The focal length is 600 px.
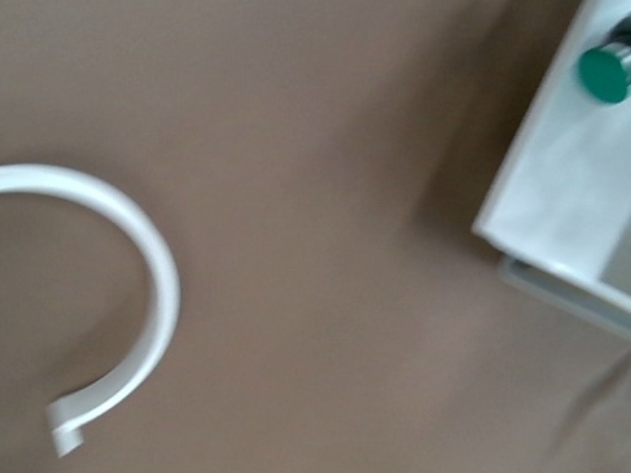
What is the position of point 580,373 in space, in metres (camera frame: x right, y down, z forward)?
(0.283, 0.146, 0.624)

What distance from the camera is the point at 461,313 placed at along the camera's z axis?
518 millimetres

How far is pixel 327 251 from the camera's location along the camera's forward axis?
439 millimetres

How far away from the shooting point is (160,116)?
361 mm

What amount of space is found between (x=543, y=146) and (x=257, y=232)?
0.639ft

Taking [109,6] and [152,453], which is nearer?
[109,6]

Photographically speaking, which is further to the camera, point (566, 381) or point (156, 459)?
point (566, 381)

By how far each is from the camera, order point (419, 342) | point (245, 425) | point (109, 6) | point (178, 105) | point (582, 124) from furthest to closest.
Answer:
point (419, 342)
point (245, 425)
point (582, 124)
point (178, 105)
point (109, 6)

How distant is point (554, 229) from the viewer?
410mm

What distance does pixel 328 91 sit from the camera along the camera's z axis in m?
0.40

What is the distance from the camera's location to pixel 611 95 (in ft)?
1.25

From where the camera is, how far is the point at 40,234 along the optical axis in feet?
1.15

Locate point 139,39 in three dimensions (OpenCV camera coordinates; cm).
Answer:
(-9.9, -11.1, 34.5)

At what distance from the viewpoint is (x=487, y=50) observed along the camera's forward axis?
44.9 centimetres

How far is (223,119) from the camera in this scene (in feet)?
1.24

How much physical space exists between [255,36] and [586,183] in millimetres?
243

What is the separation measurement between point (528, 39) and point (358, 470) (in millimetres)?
384

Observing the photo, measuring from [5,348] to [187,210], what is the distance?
0.14m

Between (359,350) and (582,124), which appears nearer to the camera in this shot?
(582,124)

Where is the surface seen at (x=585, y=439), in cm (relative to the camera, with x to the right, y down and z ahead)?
(31.1, 23.4, 66.9)

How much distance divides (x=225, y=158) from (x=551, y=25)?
0.917 ft

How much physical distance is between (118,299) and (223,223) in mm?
82

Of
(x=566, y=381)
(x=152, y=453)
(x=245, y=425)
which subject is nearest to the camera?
(x=152, y=453)
